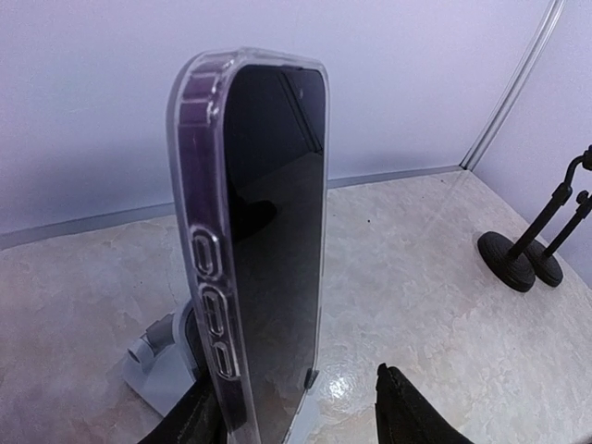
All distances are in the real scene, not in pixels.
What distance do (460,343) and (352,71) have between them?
302 mm

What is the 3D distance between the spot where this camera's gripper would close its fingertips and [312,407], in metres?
0.112

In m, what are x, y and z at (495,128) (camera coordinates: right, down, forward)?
(0.487, -0.232, 0.680)

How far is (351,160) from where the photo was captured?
0.449 meters

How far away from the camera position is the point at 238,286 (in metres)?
0.061

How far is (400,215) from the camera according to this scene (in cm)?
40.7

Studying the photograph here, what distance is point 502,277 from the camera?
0.380m

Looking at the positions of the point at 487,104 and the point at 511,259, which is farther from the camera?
the point at 487,104

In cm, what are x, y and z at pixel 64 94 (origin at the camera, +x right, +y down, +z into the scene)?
(-16.4, -9.0, 17.7)

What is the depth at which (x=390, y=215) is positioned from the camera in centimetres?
39.9

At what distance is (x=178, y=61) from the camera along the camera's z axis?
21.7cm

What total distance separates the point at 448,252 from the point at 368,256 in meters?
0.136

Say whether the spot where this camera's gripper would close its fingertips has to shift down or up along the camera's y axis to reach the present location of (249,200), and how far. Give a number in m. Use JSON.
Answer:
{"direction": "up", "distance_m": 0.055}

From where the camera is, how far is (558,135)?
574 millimetres

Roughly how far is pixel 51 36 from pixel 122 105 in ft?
0.264

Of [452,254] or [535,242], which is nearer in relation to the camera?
[452,254]

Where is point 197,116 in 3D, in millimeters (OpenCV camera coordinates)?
(-15, -16, 47)

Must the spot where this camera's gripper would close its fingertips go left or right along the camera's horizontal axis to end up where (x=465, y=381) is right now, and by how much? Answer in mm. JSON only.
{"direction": "right", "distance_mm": 146}

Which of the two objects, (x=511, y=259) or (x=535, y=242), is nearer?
(x=511, y=259)

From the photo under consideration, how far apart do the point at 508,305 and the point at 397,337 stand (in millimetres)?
203

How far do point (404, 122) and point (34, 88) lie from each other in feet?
1.515

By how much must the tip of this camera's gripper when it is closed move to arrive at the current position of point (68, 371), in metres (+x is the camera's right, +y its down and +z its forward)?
(-0.135, 0.037, 0.051)

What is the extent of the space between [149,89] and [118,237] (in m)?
0.118

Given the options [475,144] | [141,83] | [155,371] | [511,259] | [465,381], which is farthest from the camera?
[475,144]

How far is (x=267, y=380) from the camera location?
0.087 meters

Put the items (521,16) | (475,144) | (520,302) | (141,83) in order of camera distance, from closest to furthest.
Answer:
1. (141,83)
2. (520,302)
3. (521,16)
4. (475,144)

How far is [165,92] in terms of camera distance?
0.229 m
